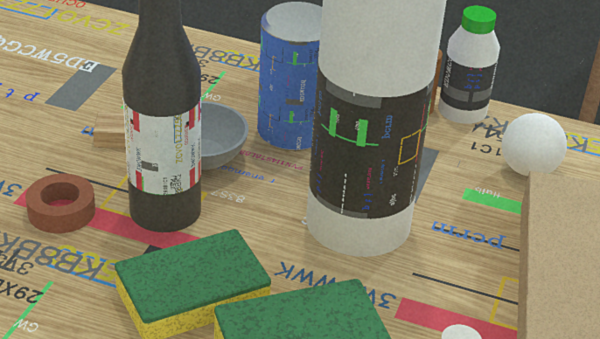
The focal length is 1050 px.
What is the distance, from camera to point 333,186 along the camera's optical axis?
0.817 meters

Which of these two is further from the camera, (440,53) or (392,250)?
(440,53)

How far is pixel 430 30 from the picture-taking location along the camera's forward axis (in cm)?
73.7

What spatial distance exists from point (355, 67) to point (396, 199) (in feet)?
0.419

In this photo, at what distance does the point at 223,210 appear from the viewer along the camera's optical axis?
887 mm

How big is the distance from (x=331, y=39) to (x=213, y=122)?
0.239 m

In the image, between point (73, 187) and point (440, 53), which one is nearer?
point (73, 187)

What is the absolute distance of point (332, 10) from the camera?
2.418 ft

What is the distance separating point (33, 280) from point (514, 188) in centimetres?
42.0

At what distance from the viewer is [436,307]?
80.8 centimetres

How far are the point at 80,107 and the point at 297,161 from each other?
21.8cm

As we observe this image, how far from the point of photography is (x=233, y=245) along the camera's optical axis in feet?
2.661

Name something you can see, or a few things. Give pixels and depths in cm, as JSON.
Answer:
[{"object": "ball", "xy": [533, 144], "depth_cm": 91.0}, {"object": "bottle", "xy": [162, 106], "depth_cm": 78.4}]

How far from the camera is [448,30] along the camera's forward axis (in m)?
2.434

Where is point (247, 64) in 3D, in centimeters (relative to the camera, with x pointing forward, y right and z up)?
(107.2, -5.3, 10.8)

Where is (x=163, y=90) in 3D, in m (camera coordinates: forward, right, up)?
(0.776, -0.100, 0.058)

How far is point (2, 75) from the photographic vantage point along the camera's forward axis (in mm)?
1030
